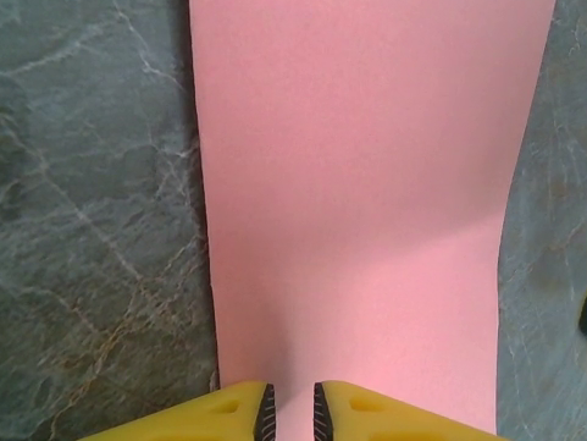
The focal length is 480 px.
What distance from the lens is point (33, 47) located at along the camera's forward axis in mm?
64

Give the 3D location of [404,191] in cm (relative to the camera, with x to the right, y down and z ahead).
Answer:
(2.6, -0.7, 11.3)

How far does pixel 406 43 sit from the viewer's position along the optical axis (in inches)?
4.20

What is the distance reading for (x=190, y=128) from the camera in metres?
0.08

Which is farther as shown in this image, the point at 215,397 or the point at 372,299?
the point at 372,299

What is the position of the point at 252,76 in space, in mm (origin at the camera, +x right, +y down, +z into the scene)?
(-7, -25, 84)

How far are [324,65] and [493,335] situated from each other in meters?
0.10

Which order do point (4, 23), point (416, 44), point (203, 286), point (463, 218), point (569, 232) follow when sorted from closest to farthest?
point (4, 23) → point (203, 286) → point (416, 44) → point (463, 218) → point (569, 232)

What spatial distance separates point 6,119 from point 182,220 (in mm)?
29

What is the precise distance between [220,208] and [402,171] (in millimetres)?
48

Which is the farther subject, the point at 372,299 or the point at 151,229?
the point at 372,299

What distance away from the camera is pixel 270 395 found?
0.285ft

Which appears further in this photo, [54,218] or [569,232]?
[569,232]

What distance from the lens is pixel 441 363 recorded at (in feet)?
0.43

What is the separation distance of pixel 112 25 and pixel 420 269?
87mm

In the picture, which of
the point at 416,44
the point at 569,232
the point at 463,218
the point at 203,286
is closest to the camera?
the point at 203,286

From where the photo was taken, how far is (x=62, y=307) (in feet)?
0.23

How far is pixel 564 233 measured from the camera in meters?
0.17

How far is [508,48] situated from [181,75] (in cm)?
10.0

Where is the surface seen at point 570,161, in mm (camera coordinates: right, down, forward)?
(97, -20, 168)

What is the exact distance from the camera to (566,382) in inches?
7.41

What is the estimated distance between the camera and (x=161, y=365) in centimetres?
8.0

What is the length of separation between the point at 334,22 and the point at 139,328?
0.07 metres
